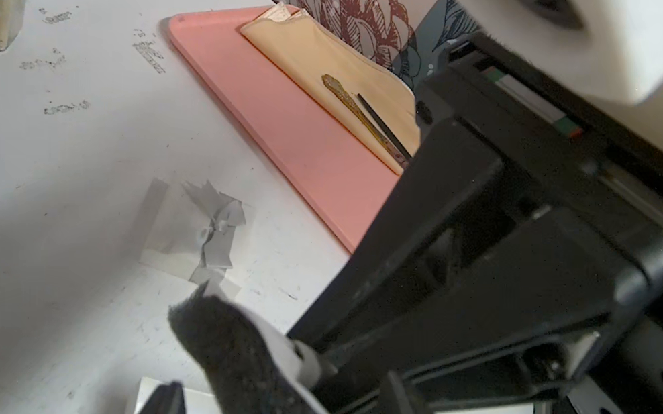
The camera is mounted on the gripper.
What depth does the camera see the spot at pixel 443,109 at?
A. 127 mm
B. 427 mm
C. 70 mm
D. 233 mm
A. 127 mm
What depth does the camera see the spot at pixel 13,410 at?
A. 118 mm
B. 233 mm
B. 233 mm
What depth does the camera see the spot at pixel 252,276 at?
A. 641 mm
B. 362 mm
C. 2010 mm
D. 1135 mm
B. 362 mm
